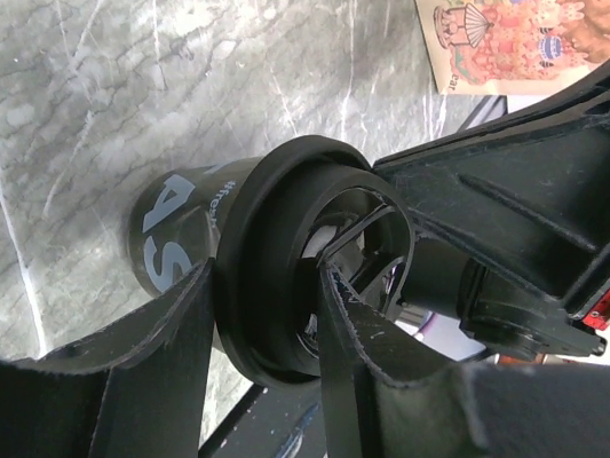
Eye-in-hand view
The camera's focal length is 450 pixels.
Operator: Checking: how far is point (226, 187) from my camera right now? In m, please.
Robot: 0.155 m
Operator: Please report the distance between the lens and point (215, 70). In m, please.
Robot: 0.222 m
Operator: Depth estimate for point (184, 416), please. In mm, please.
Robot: 99 mm
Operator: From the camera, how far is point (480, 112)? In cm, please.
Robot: 51.2 cm
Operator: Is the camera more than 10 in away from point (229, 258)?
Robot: no
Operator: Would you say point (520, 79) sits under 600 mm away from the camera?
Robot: yes
